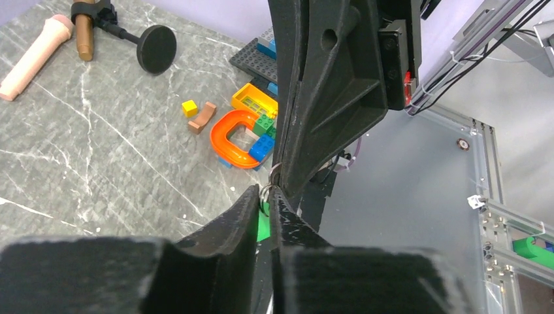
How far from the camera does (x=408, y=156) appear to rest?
2.413 feet

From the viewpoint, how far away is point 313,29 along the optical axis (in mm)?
133

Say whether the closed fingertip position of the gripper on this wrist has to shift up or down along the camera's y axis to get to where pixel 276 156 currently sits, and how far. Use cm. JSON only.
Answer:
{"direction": "up", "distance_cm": 1.9}

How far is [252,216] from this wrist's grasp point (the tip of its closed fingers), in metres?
0.047

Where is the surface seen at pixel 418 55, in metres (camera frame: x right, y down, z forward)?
(0.079, -0.057, 0.155)

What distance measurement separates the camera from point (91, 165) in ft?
1.738

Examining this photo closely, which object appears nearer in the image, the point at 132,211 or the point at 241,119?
the point at 132,211

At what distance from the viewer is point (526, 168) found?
3.701 feet

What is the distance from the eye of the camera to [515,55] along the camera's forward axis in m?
0.649

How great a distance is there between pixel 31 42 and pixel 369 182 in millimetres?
836

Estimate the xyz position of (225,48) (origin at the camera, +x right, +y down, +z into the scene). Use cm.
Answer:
(-14.0, -30.0, 76.9)

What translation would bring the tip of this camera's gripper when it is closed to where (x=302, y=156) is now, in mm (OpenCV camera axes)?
(20, -19, 1)

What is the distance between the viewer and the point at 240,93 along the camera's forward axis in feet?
2.146

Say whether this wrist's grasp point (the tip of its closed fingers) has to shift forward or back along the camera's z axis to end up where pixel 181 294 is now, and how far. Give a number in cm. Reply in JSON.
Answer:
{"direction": "back", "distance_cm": 11.5}

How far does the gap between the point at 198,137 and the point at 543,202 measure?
1.568 meters

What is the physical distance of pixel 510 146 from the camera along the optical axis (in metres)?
1.049

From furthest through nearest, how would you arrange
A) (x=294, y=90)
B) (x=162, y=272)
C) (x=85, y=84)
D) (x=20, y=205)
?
(x=85, y=84)
(x=20, y=205)
(x=294, y=90)
(x=162, y=272)

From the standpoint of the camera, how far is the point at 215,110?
64.2 centimetres

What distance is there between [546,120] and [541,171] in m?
0.320

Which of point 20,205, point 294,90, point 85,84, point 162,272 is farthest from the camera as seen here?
point 85,84

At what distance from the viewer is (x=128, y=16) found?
2.432ft

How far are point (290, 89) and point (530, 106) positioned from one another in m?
1.110

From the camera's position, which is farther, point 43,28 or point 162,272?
point 43,28

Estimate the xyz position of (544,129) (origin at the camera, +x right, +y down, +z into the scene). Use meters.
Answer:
(0.919, -0.101, 0.956)

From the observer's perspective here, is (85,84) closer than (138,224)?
No

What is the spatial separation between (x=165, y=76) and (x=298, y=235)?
0.686 metres

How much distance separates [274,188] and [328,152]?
4.4cm
